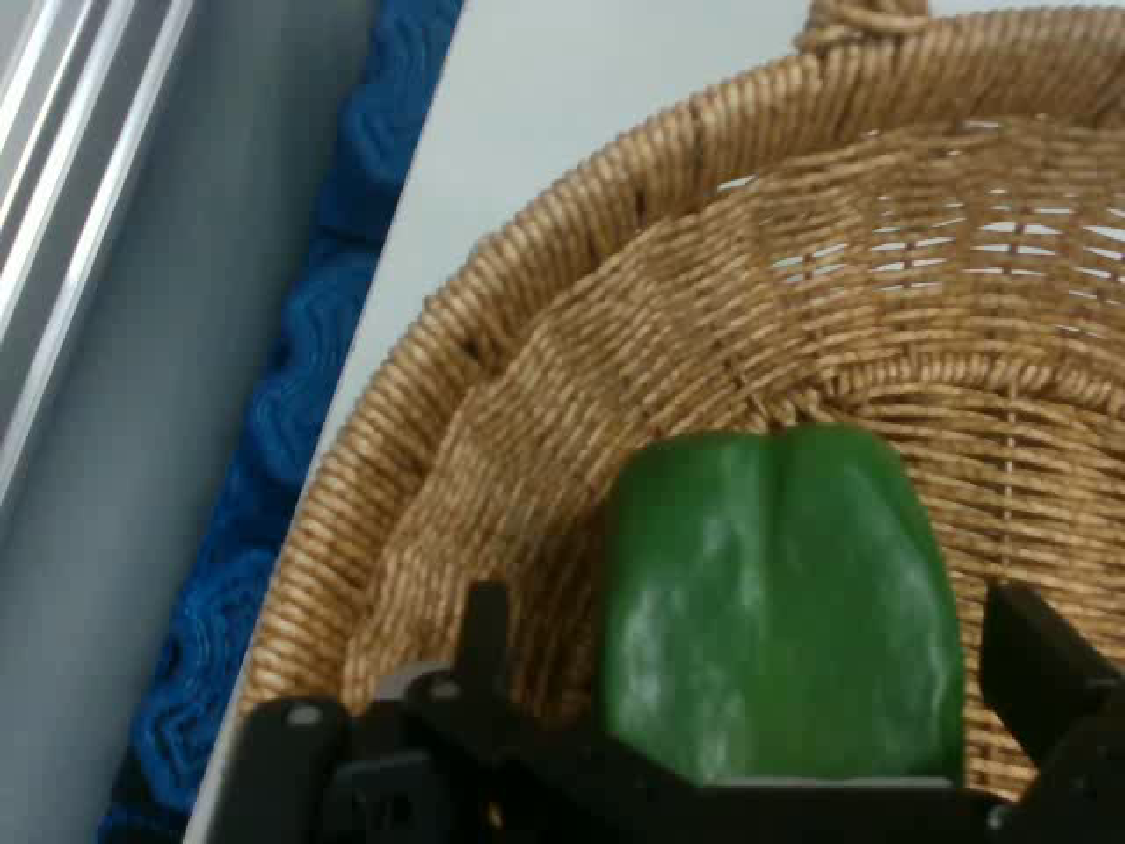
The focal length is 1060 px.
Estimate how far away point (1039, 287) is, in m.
0.228
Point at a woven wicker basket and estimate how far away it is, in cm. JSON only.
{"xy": [865, 232], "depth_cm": 22.0}
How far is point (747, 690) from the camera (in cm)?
16.8
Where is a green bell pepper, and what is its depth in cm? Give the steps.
Position in the image: (783, 642)
Edge pixels: (604, 605), (952, 603)
Size in the image = √((952 - 604)² + (605 - 603)²) = 348 px
True size ≈ 5.6 cm
Depth = focal length × true size / size in the image = 1060 × 5.6 / 348 = 17.1 cm
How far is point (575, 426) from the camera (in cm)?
22.3
